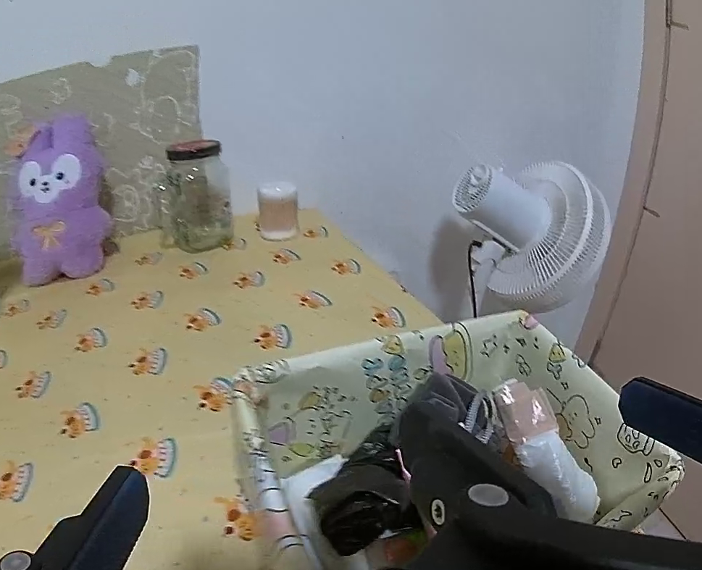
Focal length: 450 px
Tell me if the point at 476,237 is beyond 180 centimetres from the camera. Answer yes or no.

No

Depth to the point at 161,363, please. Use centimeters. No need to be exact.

Roughly 37 centimetres.

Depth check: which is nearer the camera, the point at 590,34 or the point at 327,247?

Closer: the point at 327,247

